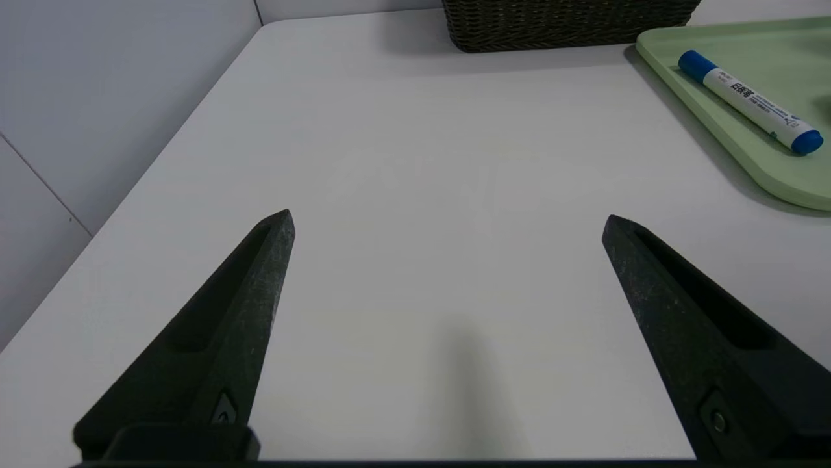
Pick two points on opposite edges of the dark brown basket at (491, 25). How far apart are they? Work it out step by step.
True size ≈ 21.8 cm
Edge pixels: (448, 26), (669, 26)
Apparent size = 669 - 448 = 221 px
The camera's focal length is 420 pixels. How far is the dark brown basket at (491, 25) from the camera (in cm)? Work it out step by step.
Depth = focal length × true size / apparent size = 420 × 21.8 / 221 = 41.4 cm
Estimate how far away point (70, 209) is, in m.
0.28
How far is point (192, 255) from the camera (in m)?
0.26
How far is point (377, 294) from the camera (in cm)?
22.3
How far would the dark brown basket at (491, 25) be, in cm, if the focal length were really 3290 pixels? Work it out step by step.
Depth = focal length × true size / apparent size = 3290 × 21.8 / 221 = 324.5 cm
